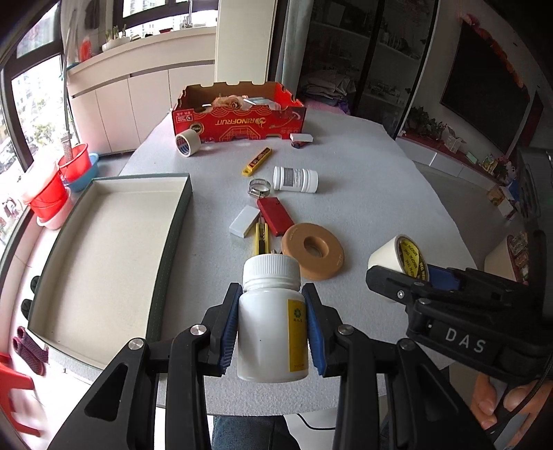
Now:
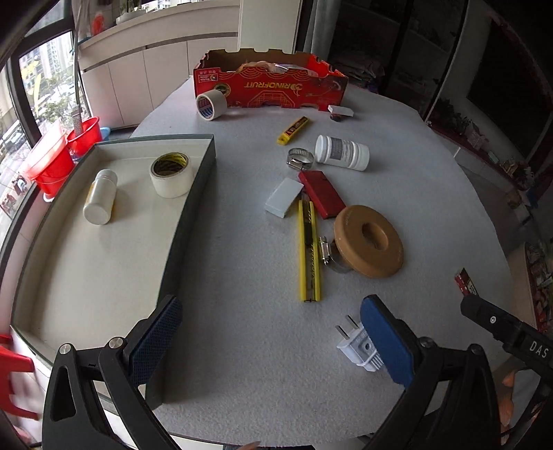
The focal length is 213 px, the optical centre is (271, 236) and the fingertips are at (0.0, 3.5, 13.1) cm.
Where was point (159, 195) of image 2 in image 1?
[148, 224]
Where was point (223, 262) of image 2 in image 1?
[198, 273]
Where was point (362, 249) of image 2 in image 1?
[302, 257]
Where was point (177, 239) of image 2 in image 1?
[164, 257]
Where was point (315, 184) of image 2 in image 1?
[269, 209]
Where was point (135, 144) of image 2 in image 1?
[126, 181]
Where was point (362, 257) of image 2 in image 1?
[302, 264]
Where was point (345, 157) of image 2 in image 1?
[296, 183]
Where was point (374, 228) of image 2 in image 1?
[317, 240]
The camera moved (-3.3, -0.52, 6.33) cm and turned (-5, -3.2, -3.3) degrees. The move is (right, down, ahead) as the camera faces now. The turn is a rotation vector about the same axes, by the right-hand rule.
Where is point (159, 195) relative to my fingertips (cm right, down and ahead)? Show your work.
Same point in image 1: (148, 224)
Lens distortion: too large to triangulate
Estimated depth ≈ 21.4 cm
Right of the camera ≈ -12.7 cm
Down from the camera ≈ -4.7 cm
From the fingertips = (right, down, depth) − fingertips = (-12.7, -4.7, 21.4) − (0.0, 3.5, 13.1) = (-12.7, -8.2, 8.3) cm
Between the fingers? no
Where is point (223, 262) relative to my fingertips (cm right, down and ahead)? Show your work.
Same point in image 1: (198, 273)
Lens distortion: too large to triangulate
Estimated depth ≈ 18.9 cm
Right of the camera = (x − centre x) × depth / focal length = (223 − 271) × 18.9 / 213 = -4.3 cm
Down from the camera = (y − centre y) × depth / focal length = (262 − 236) × 18.9 / 213 = 2.3 cm
From the fingertips = (right, down, depth) − fingertips = (-4.3, 2.3, 18.9) − (0.0, 3.5, 13.1) = (-4.3, -1.2, 5.8) cm
Between the fingers? no
